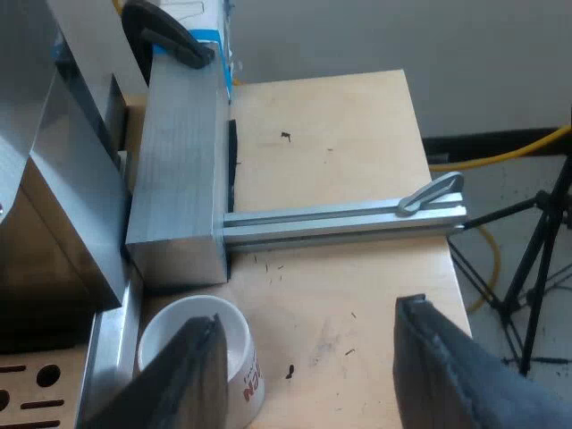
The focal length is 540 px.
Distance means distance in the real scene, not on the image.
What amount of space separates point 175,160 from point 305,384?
24.4 cm

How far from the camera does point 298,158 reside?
0.634 m

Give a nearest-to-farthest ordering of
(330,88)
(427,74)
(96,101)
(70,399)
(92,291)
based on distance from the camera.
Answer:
(70,399)
(92,291)
(96,101)
(330,88)
(427,74)

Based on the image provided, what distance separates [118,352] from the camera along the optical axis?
17.60 inches

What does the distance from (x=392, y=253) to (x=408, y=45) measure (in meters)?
0.879

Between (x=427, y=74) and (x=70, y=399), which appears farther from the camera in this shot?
(x=427, y=74)

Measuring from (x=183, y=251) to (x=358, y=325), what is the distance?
0.174m

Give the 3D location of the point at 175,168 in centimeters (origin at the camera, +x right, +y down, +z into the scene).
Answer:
(-11.4, -5.4, 52.6)

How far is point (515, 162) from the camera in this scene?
1.610 m

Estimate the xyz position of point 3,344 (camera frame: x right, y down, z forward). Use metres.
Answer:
(-0.239, 0.099, 0.452)

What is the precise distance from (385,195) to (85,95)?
314 mm

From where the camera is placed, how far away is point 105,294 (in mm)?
458

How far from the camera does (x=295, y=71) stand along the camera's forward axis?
1326 millimetres

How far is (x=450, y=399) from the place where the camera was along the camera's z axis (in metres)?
0.098

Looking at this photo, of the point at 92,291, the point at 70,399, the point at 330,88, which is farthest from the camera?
the point at 330,88

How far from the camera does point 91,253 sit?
16.61 inches

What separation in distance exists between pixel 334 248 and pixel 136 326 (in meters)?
0.205

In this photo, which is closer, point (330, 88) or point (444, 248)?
point (444, 248)

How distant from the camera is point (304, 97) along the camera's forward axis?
0.696 m

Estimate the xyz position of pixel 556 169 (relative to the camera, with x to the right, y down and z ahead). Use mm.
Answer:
(754, -158, 1585)

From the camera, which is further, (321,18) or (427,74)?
(427,74)

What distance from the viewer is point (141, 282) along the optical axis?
51.6 centimetres

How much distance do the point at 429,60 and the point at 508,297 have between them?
0.587 m
